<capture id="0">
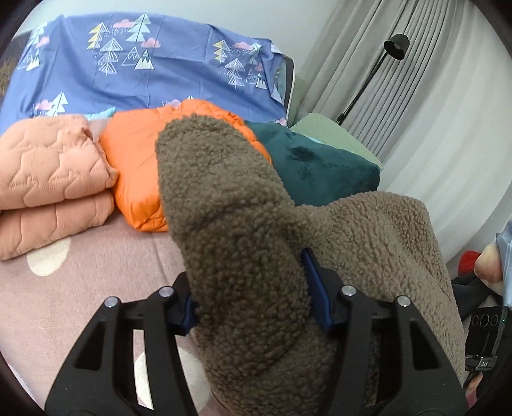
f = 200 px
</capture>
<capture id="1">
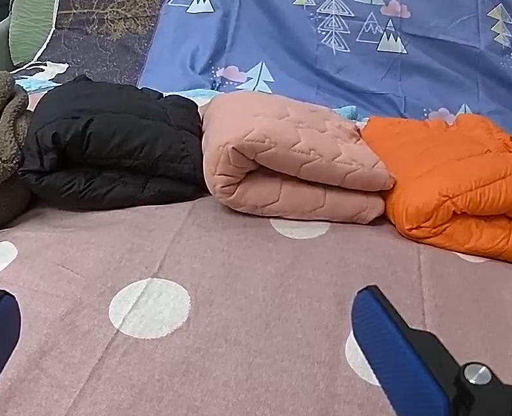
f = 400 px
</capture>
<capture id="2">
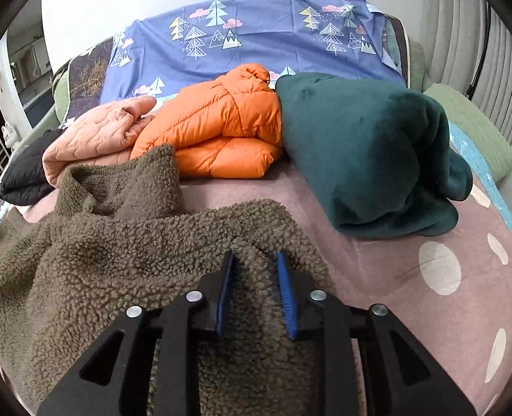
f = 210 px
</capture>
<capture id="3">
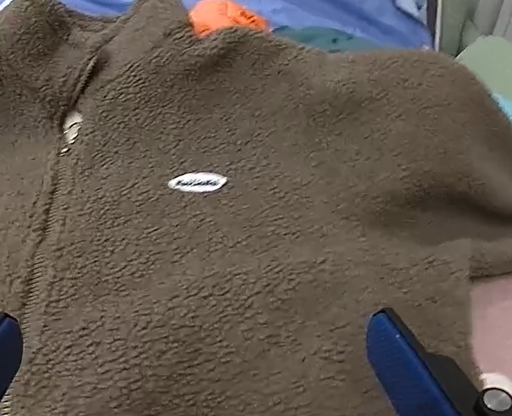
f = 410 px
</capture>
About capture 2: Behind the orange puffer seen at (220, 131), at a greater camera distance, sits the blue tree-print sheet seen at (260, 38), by 16.2 in.
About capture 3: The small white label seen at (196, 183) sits 12.4 in from the camera.
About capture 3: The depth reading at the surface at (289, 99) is 13.8 in.
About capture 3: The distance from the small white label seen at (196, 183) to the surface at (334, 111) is 5.0 in.
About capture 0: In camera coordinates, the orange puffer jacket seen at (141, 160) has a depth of 7.4 in.
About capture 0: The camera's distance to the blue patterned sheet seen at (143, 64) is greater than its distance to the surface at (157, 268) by 14.9 in.
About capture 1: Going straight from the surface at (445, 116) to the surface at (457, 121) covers 16.5 in.
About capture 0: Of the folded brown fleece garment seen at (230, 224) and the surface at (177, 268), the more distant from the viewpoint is the surface at (177, 268).
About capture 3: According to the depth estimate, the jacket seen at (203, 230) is 11.2 in from the camera.
